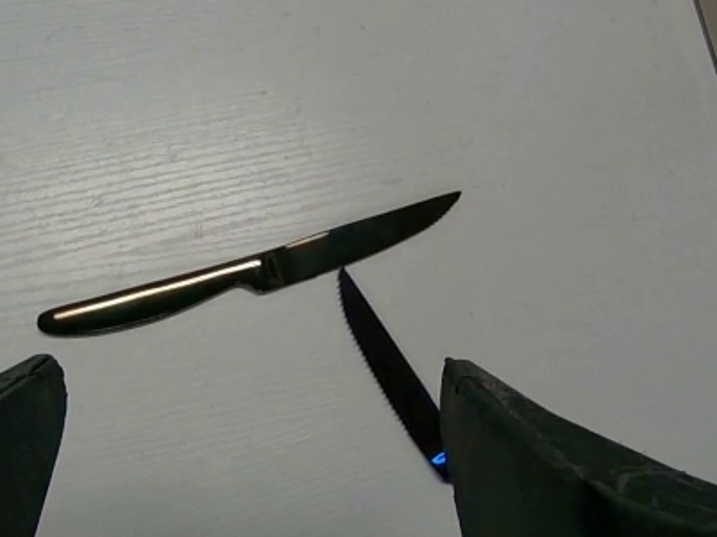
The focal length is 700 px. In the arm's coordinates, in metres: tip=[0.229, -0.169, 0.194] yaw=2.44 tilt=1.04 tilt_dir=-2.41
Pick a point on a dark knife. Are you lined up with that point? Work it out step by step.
Dark knife: pixel (310, 256)
Going straight down, the gripper lands at: (179, 386)
Gap right in the picture ≈ 0.061 m
Gap up in the picture ≈ 0.064 m
Picture right, in the arm's axes = (cos(yaw), sin(yaw)) = (cos(2.44), sin(2.44)) = (-0.764, 0.645)
Picture up, in the arm's axes = (-sin(yaw), cos(yaw)) = (-0.645, -0.764)
Move = gap right · picture right + gap up · picture up = 0.061 · (-0.764, 0.645) + 0.064 · (-0.645, -0.764) = (-0.088, -0.010) m
Goal = tip + move = (0.229, -0.169) + (-0.088, -0.010) = (0.141, -0.179) m
Length of the move = √((-0.088)² + (-0.010)²) = 0.089 m
Lined up (within 0.02 m)? 0.089 ≥ 0.02, so no
